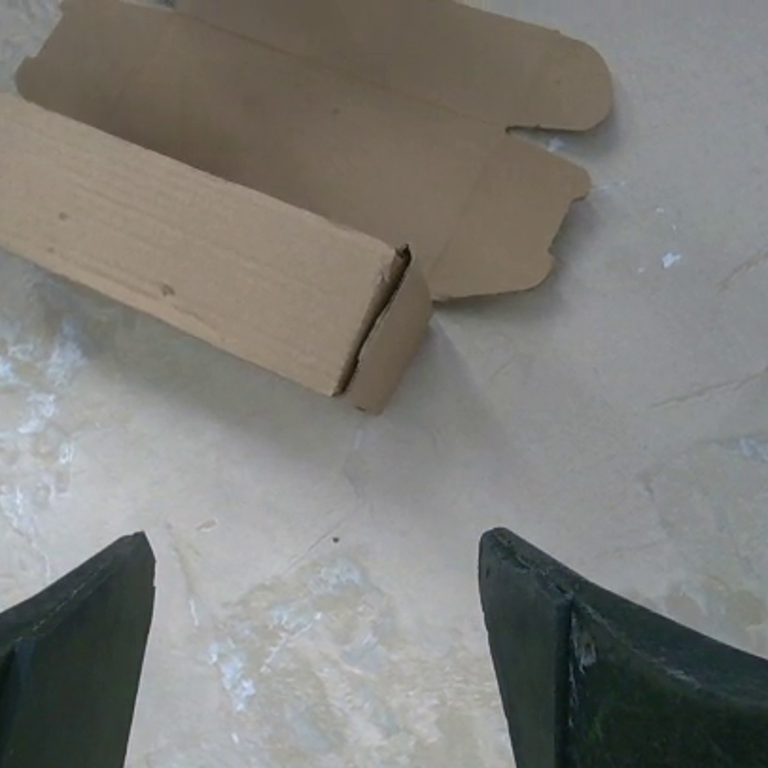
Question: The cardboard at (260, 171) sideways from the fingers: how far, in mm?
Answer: left by 23 mm

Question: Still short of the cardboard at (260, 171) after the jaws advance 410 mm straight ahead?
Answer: no

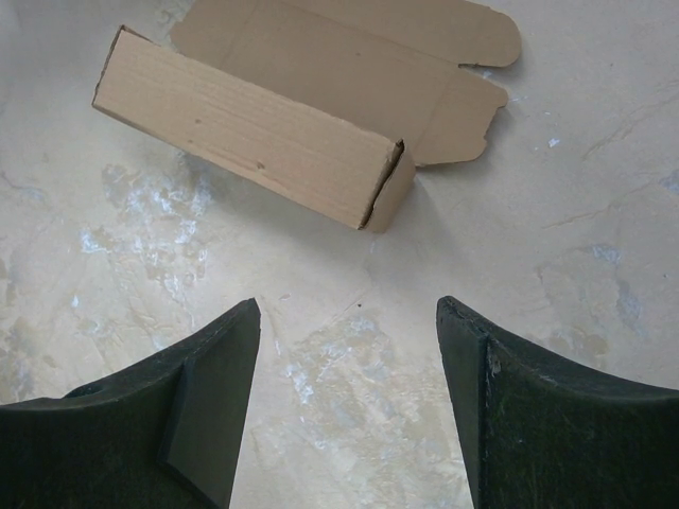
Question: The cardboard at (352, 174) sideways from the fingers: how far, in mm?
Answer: right by 4 mm

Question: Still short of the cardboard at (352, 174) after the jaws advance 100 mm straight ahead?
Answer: no

